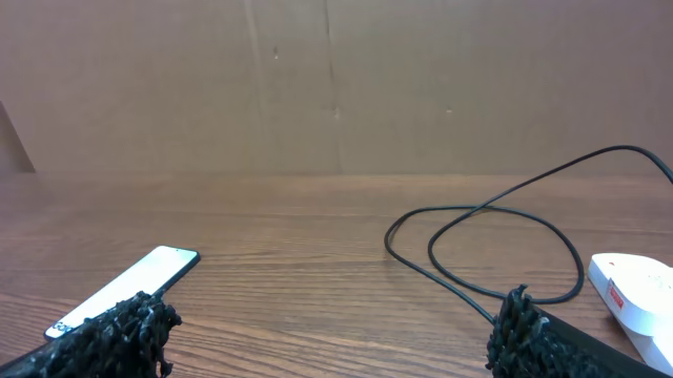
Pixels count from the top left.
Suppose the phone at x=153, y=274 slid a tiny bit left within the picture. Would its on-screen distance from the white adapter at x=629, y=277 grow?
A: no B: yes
B
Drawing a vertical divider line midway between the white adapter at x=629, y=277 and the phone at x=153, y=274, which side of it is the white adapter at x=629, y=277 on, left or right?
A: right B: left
A
